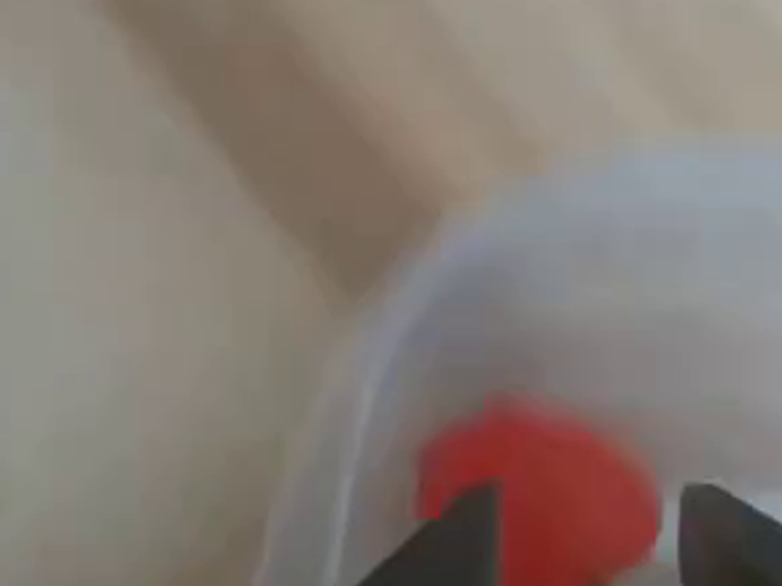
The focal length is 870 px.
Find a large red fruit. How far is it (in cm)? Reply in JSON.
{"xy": [576, 490], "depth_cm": 16.3}
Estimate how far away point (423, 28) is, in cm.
18.5
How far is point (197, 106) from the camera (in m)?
0.171
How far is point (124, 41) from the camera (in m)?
0.169
